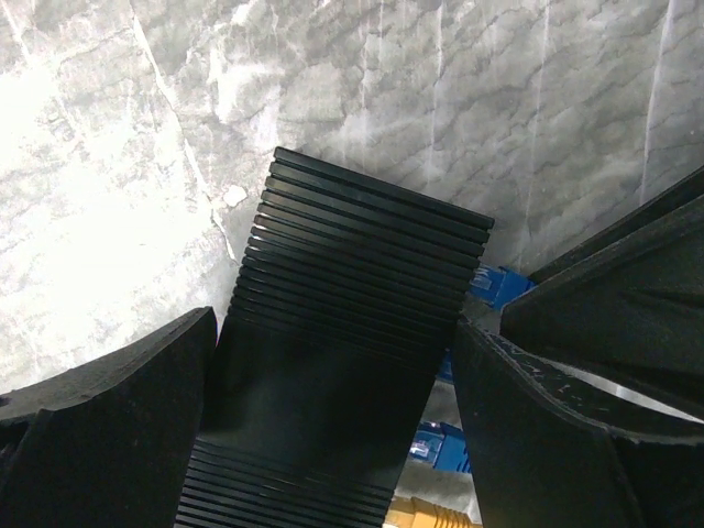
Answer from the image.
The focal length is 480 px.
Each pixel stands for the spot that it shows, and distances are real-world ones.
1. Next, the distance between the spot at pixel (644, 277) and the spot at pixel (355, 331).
7.5 cm
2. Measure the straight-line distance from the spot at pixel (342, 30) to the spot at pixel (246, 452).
13.4 cm
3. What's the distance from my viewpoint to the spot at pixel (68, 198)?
15.6 cm
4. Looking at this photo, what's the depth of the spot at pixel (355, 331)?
13.7 cm
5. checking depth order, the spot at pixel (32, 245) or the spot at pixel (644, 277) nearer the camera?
the spot at pixel (644, 277)
